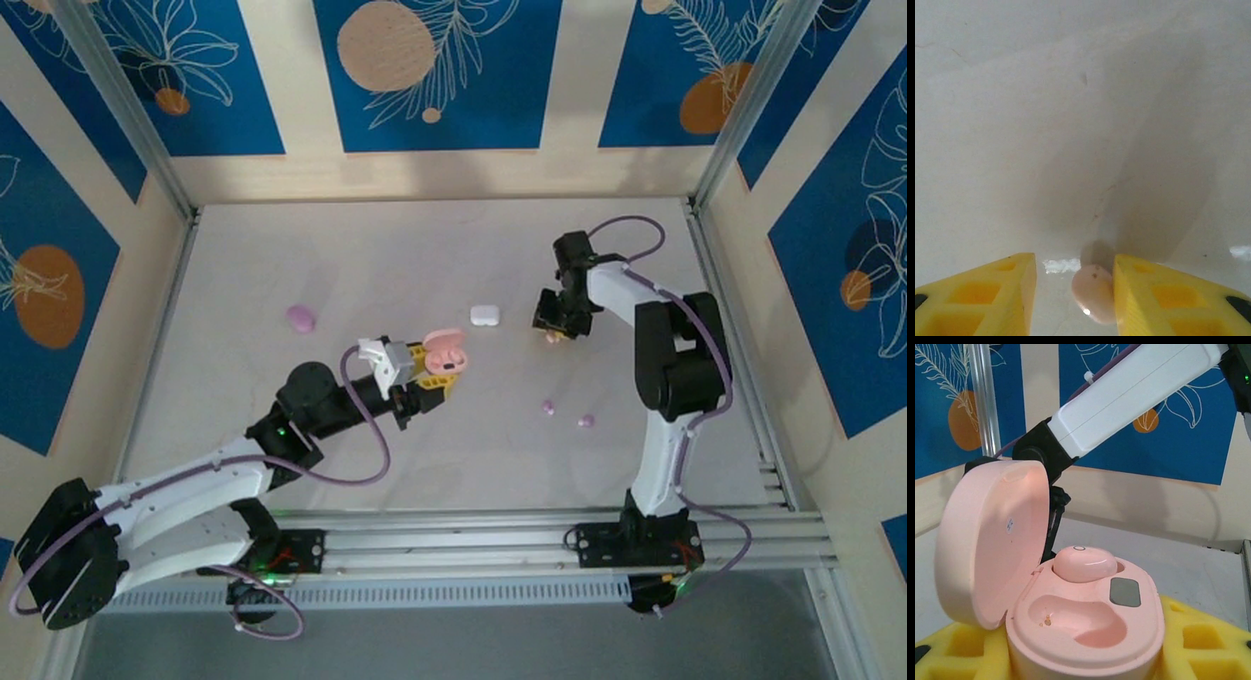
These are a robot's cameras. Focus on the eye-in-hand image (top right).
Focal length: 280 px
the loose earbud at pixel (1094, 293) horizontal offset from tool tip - right: 7 mm
